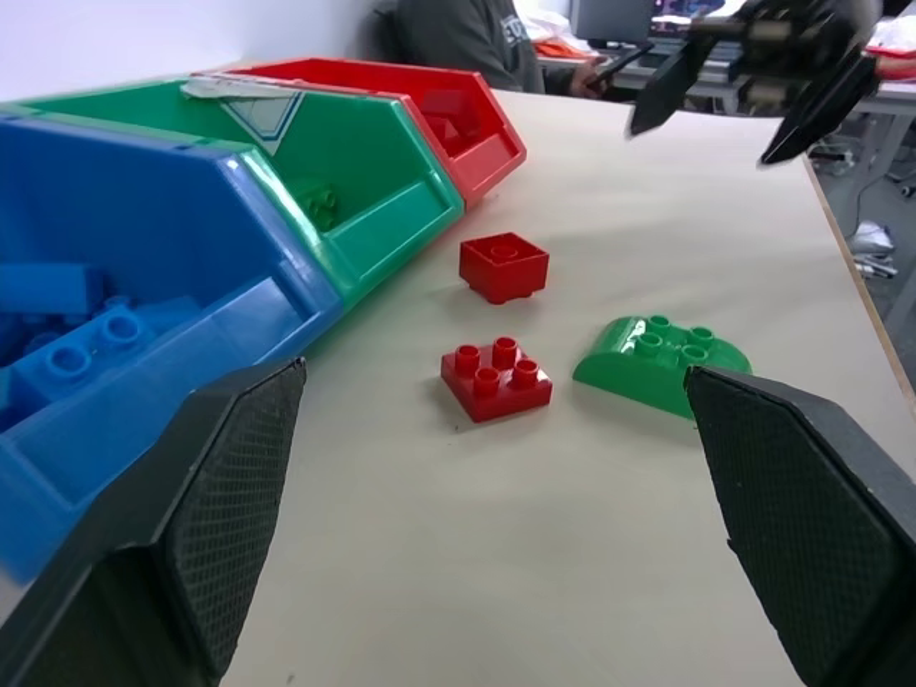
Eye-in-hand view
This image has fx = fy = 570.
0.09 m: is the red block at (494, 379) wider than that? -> no
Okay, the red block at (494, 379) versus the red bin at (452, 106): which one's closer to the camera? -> the red block
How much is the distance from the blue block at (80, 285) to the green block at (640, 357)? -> 0.219 m
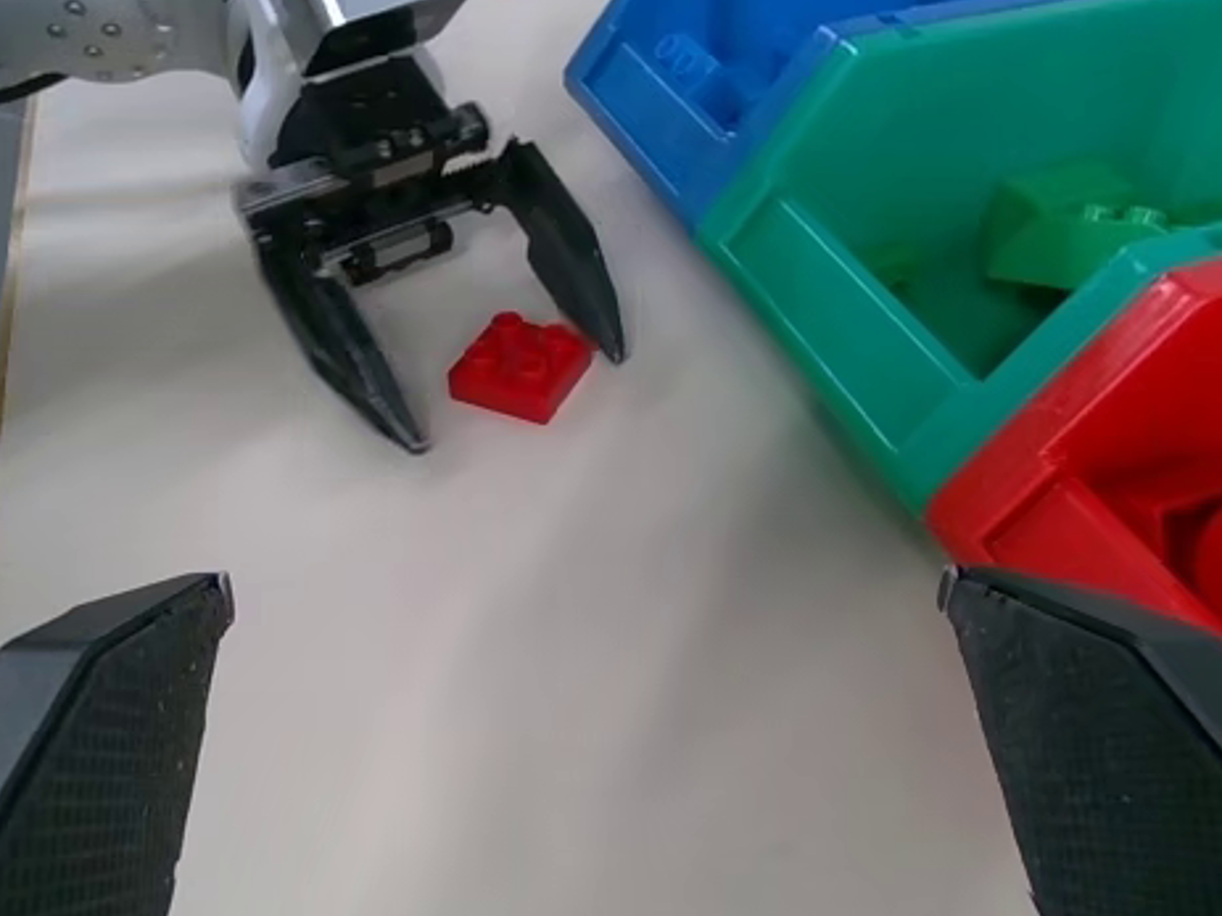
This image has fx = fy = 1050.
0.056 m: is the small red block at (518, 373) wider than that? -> no
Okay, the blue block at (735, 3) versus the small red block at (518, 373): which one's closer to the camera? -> the small red block
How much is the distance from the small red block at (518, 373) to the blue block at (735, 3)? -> 0.150 m
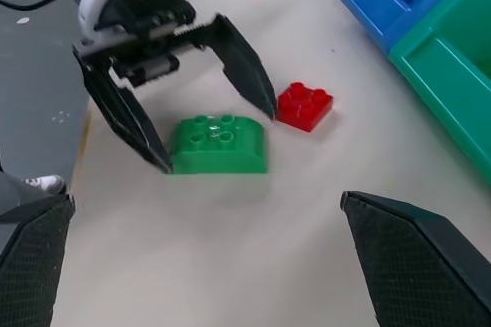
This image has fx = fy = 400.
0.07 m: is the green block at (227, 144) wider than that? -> no
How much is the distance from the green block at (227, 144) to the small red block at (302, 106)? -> 0.060 m
